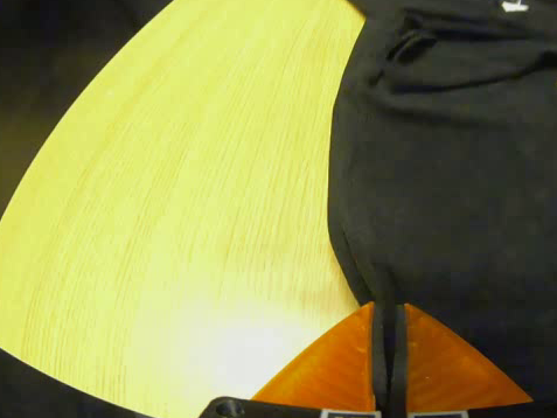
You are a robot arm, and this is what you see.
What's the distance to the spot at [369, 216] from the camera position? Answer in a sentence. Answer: The spot at [369, 216] lies at roughly 20.0 cm from the camera.
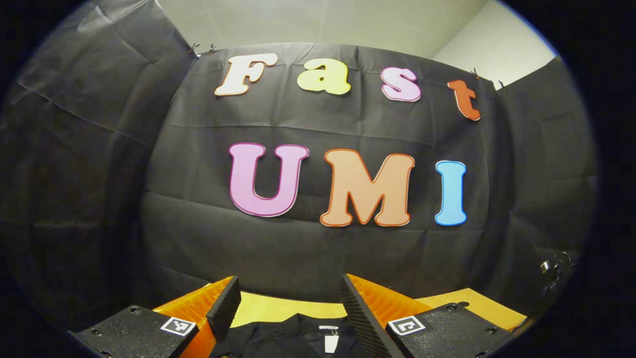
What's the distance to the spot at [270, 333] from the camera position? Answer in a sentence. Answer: The spot at [270, 333] lies at roughly 36.0 cm from the camera.
